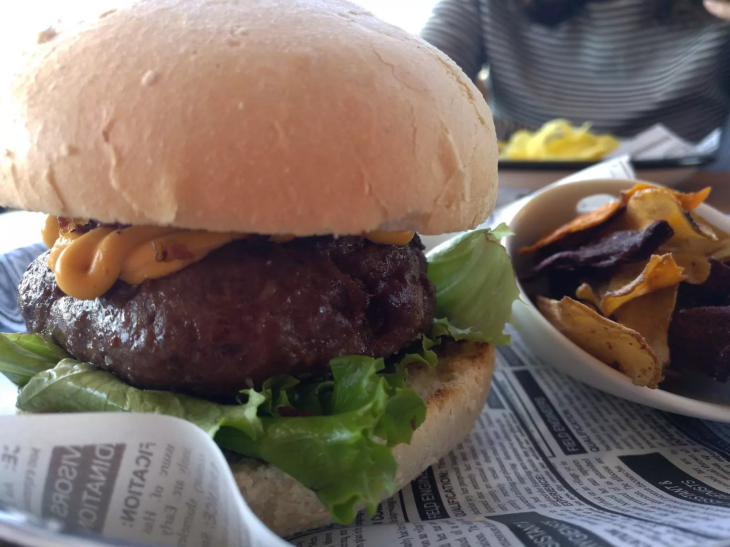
Camera distance of the bottom bun at pixel (425, 447)?
[1] 0.054 meters
[2] 0.196 meters
[3] 0.373 meters
[4] 0.103 meters
[2] 0.196 meters
Along the optical axis, what's the offset from the green lettuce leaf at pixel (263, 425) to the sweet potato chip at pixel (611, 250)?
[1] 0.063 meters
[2] 0.089 meters
[3] 0.032 meters
[4] 0.045 meters
[1] 0.063 meters
please estimate depth for the parsnip chip at pixel (604, 340)
[1] 0.224 meters
[2] 0.639 meters
[3] 0.378 meters
[4] 1.081 meters
[1] 0.224 meters
What distance is the spot at pixel (350, 273) from the camera at?
[1] 0.193 meters
[2] 0.757 meters
[3] 0.383 meters
[4] 0.098 meters
[1] 0.193 meters
